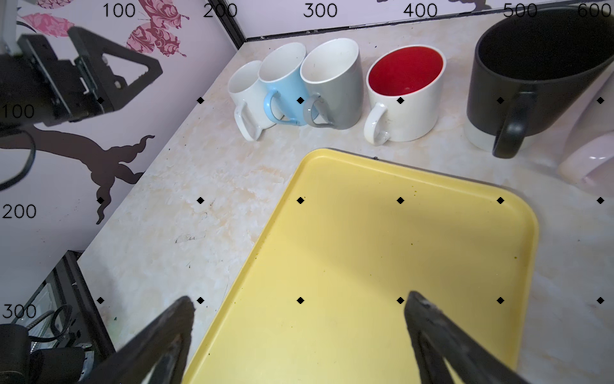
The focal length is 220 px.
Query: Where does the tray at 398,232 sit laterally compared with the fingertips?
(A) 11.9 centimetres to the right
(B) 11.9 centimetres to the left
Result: (A)
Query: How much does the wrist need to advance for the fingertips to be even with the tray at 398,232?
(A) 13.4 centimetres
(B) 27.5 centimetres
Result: (A)
